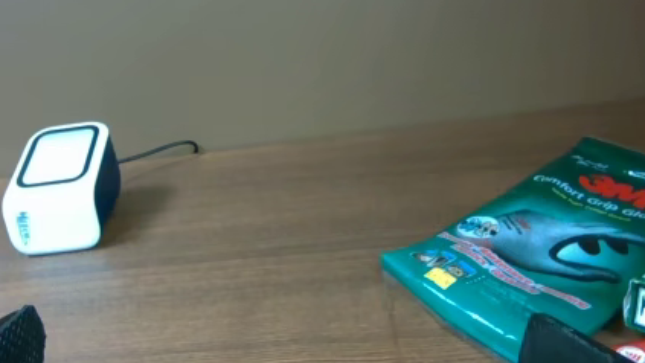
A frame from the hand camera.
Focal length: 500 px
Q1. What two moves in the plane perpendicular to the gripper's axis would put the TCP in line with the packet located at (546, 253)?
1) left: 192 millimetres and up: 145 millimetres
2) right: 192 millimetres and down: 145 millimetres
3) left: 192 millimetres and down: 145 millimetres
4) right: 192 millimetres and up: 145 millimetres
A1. 2

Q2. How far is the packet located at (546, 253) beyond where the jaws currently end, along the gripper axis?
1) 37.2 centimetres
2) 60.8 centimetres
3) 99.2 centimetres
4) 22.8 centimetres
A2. 4

